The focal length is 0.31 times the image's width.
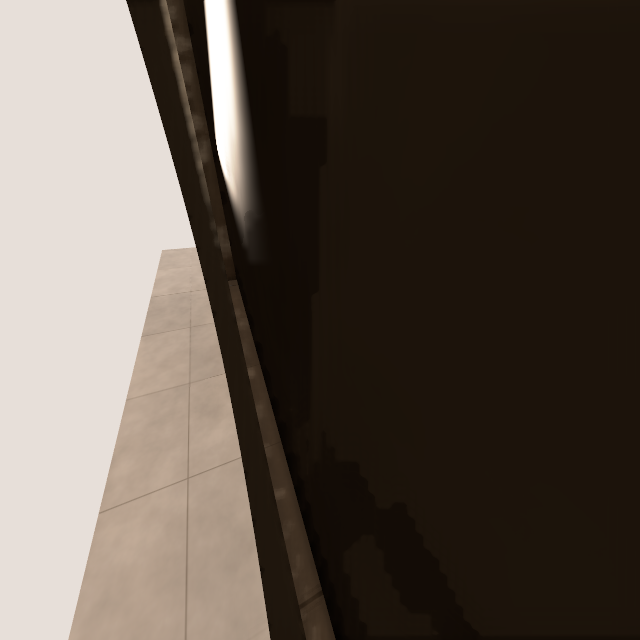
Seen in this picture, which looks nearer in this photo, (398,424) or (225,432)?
(398,424)

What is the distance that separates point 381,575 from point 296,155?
0.400 metres

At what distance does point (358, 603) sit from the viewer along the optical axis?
12.70 inches

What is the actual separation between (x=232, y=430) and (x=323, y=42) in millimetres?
1277

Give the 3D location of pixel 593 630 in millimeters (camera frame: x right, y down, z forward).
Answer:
(81, 92, 67)

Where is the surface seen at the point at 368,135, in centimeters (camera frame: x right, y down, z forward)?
(2.4, -9.1, 11.1)

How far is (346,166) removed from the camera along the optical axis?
0.134 m

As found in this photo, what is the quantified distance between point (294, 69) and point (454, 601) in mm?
359

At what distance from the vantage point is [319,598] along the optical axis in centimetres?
72.5

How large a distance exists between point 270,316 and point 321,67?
0.460 m

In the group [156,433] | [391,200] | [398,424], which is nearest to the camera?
[391,200]

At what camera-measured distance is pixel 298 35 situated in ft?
0.507

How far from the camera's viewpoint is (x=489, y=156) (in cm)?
6.6

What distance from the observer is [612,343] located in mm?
52

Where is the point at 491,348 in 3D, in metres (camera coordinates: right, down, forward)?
(0.059, 0.010, 0.077)

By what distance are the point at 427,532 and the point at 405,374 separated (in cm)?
9.8

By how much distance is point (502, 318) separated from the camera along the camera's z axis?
72 millimetres

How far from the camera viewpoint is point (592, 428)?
0.058 meters

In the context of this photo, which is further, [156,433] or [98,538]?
[156,433]

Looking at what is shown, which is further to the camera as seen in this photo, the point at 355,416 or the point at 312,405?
the point at 312,405

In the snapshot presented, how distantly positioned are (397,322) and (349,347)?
0.066m

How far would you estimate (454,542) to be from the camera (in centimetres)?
11.4

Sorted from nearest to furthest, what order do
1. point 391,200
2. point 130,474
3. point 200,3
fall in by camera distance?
point 391,200, point 200,3, point 130,474
